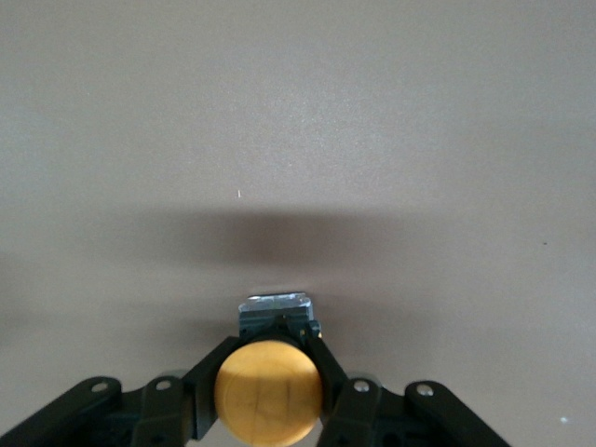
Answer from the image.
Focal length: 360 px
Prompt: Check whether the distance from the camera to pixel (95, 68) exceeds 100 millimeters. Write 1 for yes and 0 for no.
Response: 1

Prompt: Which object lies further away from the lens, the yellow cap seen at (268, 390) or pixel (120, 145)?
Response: Pixel (120, 145).

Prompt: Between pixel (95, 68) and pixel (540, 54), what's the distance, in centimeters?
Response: Just about 23.7 centimeters.

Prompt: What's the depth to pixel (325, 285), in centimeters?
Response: Looks like 20.2 centimeters.

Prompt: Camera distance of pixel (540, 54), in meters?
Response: Depth: 0.190 meters.

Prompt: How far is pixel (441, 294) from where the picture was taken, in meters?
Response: Depth: 0.203 meters.

